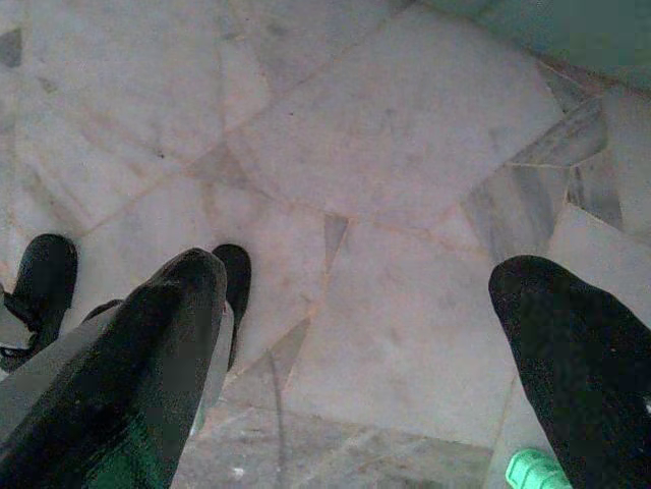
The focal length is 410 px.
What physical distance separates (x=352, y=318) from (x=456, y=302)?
0.174 meters

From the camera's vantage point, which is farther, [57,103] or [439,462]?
[439,462]

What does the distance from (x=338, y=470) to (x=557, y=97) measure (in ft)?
2.315

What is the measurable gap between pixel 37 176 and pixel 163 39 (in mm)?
269

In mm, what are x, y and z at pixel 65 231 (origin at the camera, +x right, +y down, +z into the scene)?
(-381, -13, 595)

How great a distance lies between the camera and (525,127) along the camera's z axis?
2.205ft

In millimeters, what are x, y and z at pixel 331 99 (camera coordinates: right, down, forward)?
(6, -216, 630)

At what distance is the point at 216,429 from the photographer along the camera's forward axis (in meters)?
0.632

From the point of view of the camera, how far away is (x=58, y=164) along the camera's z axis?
0.590 metres

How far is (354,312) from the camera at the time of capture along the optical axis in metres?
0.652

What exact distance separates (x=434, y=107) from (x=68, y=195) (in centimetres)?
56.7

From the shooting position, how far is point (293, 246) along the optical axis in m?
0.635

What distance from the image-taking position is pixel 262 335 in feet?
2.084

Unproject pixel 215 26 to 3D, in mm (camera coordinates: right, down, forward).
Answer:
(-166, -316, 607)

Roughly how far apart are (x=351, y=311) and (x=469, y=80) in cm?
41.1

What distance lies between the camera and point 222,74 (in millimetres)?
610

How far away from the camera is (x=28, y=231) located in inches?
23.20

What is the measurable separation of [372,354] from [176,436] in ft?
2.013

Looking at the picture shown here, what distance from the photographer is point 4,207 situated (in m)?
0.584
